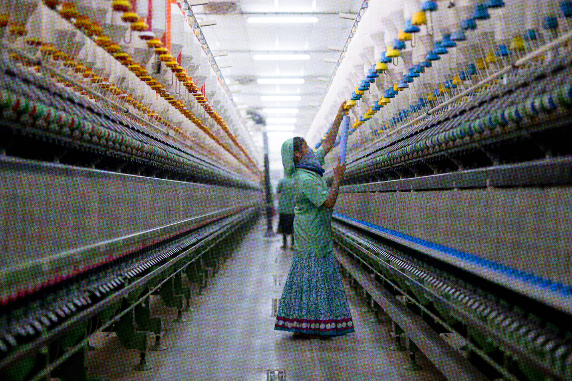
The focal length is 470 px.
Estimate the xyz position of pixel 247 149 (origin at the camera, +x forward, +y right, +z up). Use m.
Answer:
(13.74, -1.12, 1.19)

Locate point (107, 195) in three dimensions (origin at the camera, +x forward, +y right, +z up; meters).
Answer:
(2.73, -1.03, -0.03)

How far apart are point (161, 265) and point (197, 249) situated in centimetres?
222

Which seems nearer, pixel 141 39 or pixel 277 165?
pixel 141 39

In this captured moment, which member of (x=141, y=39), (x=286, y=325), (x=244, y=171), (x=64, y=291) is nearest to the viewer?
(x=64, y=291)

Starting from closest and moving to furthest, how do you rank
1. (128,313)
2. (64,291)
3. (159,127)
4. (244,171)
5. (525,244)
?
(525,244) < (64,291) < (128,313) < (159,127) < (244,171)

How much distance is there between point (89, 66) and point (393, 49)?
202 cm

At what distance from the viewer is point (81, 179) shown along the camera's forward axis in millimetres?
2402

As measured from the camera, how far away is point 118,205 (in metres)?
2.90

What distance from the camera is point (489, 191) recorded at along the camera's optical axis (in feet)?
6.89

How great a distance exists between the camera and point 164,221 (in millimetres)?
4242

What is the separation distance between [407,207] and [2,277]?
2559mm

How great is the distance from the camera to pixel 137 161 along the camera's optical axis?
3594mm

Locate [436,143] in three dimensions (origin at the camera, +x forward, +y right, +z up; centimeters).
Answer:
(269, 85, 27)

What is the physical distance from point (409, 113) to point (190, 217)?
109 inches

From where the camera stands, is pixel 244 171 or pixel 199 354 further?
pixel 244 171

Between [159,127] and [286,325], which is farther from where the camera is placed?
[159,127]

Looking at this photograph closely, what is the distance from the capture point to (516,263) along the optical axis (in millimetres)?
1853

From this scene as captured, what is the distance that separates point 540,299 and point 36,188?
6.31 feet

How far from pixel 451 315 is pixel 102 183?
6.70ft

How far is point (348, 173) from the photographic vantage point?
662cm

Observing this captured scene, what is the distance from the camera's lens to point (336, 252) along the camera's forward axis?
7.02 metres

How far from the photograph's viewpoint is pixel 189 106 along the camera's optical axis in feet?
16.8
